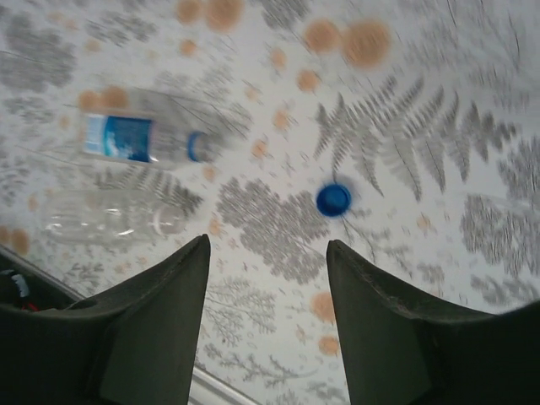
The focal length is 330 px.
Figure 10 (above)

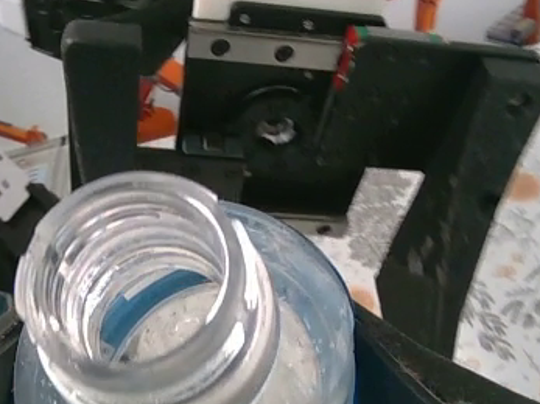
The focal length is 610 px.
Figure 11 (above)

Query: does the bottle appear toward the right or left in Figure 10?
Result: left
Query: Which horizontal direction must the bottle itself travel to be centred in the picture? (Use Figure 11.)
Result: right
